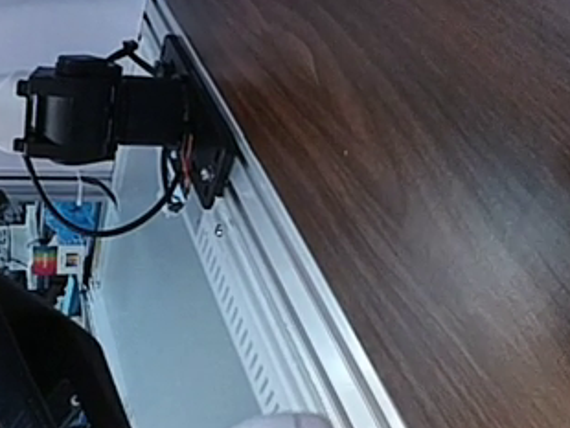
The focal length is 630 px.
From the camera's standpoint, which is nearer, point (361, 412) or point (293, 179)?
point (361, 412)

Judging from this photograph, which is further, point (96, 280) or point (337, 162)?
point (96, 280)

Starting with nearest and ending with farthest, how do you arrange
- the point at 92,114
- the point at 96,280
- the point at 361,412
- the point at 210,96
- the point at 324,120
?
the point at 361,412, the point at 324,120, the point at 92,114, the point at 210,96, the point at 96,280

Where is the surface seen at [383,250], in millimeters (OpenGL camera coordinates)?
(51, -19, -321)

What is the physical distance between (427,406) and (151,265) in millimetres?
443

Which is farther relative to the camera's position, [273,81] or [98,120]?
[98,120]

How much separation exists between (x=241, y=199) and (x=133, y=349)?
14.76 inches

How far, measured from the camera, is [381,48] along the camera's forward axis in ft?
1.039

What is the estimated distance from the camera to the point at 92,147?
488mm

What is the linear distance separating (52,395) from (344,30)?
0.828 feet

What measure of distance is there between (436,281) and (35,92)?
0.334 m

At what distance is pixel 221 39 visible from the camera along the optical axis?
1.640ft

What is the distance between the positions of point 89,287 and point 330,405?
727mm

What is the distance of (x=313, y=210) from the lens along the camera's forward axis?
14.95 inches

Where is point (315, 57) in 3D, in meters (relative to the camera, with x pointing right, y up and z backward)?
(0.019, 0.095, -0.374)

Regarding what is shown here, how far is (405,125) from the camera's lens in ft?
0.994

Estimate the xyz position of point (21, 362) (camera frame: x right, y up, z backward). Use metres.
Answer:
(-0.061, -0.036, -0.135)

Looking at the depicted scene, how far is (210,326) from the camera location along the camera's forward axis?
1.719ft

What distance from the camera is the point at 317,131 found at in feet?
1.232

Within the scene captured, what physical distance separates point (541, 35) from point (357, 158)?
0.135 metres

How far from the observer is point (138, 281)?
722mm

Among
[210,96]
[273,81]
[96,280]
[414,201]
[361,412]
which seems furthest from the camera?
[96,280]

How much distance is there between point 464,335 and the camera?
26.8cm
